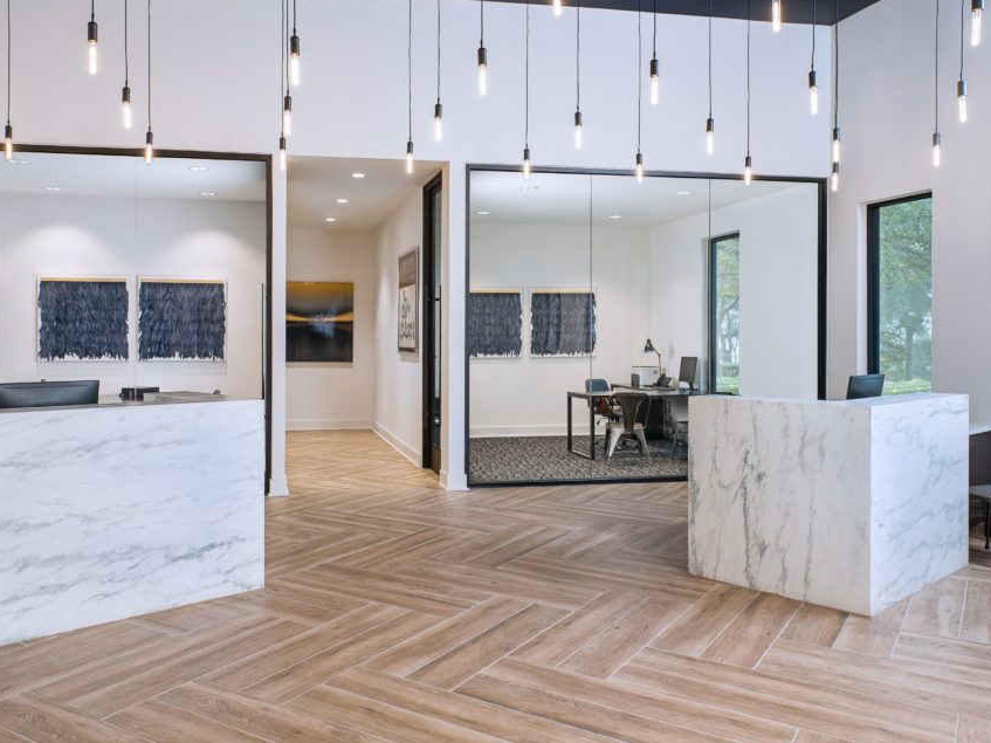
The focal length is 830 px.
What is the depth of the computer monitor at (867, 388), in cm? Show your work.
Opposite edges: (846, 388), (884, 385)
Actual span ~ 22.1 cm
Span in pixels = sqrt((884 - 846)**2 + (388 - 385)**2) = 38 px
Distance from the camera = focal length * actual span / span in pixels = 830 * 22.1 / 38 = 482.7 cm
